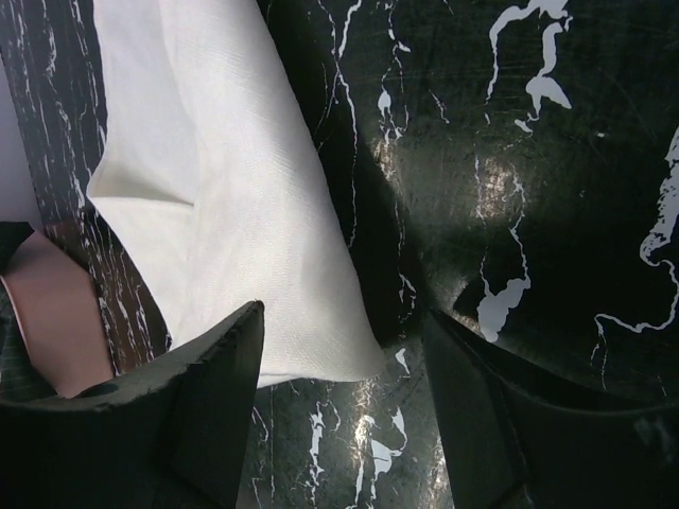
Robot, is the cloth seen at (208, 185) under 90 millimeters from your finger tips? (yes/no) -> No.
